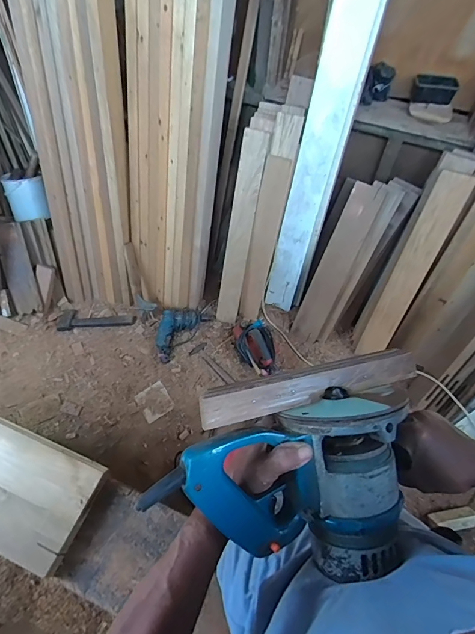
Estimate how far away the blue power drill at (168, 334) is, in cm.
160.8
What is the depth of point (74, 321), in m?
1.639
